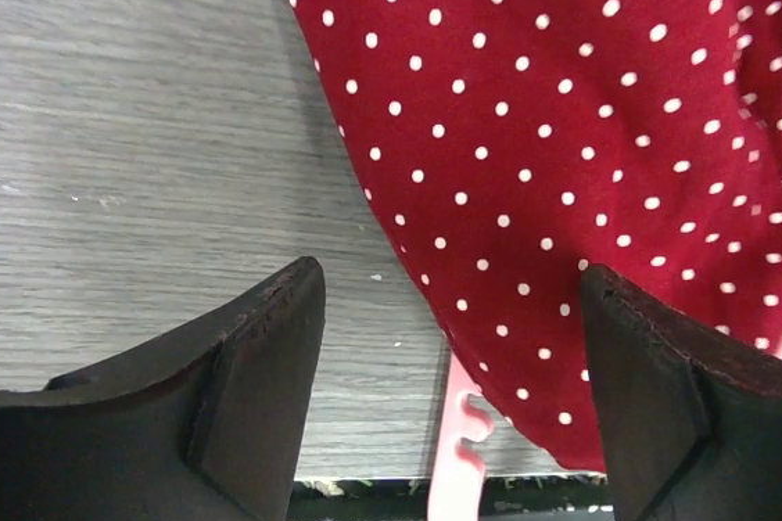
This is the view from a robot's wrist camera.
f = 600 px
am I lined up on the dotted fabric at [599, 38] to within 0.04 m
No.

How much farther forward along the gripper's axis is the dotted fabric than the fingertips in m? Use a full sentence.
Counting only the direction the gripper points, the dotted fabric is ahead of the jaw tips by 0.035 m.

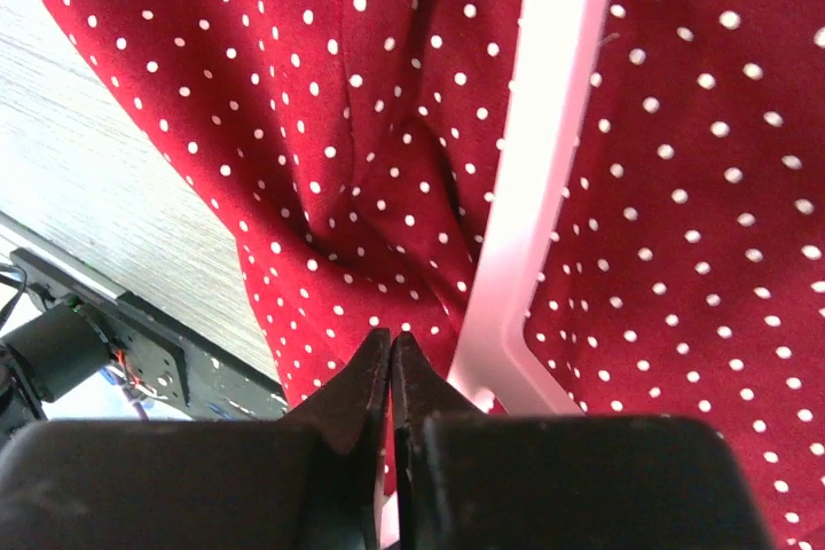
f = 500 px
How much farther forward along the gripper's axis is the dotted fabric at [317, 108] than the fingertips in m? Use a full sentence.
Counting only the direction the gripper points, the dotted fabric is ahead of the jaw tips by 0.045 m.

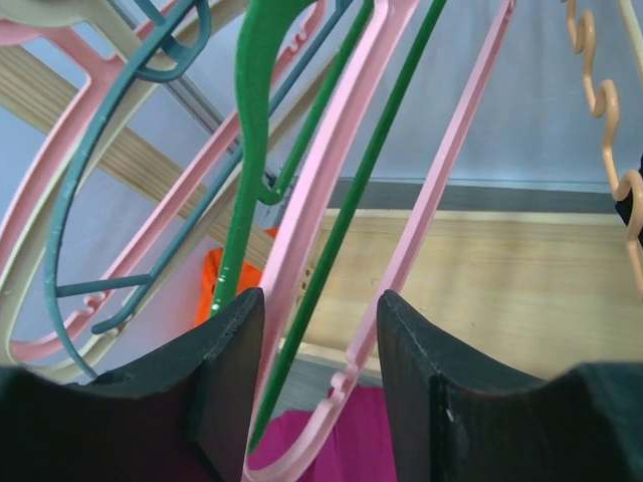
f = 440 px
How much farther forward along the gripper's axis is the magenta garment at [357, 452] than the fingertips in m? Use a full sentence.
Counting only the direction the gripper points, the magenta garment is ahead of the jaw tips by 0.064 m.

